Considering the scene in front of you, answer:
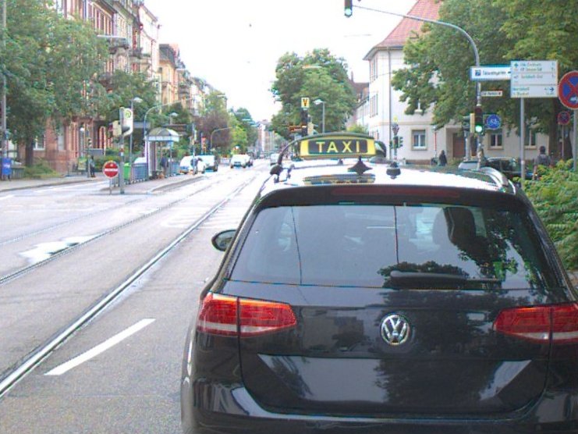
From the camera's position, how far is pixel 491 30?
183 ft

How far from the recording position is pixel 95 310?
41.6 feet

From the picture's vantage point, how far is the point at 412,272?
473cm

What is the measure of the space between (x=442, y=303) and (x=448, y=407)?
0.37 metres

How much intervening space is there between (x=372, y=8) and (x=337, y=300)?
3487 centimetres

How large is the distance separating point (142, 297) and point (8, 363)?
4363mm

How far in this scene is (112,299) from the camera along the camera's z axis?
1382cm

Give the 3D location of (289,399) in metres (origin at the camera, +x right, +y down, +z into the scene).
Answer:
(0.00, 0.64, 4.71)

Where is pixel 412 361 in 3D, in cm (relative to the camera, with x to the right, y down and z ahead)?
(45, 50, 459)

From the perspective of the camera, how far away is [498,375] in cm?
467

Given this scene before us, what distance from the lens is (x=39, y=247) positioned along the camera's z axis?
844 inches

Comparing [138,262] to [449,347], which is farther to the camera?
[138,262]

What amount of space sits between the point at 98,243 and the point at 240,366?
17.9 m

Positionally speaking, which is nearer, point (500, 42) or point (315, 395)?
point (315, 395)

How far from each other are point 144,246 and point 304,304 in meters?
17.1

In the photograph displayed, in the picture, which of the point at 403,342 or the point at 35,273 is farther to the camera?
the point at 35,273

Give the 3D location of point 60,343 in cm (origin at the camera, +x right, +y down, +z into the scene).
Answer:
(-188, 99, 1057)

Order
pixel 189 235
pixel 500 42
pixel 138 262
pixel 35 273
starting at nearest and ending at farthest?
pixel 35 273, pixel 138 262, pixel 189 235, pixel 500 42

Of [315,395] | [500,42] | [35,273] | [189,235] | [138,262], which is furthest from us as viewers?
[500,42]

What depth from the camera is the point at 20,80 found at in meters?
70.7

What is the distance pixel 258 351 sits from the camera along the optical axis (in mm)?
4796

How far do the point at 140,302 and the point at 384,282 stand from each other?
8.77 m

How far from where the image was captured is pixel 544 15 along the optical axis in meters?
45.6
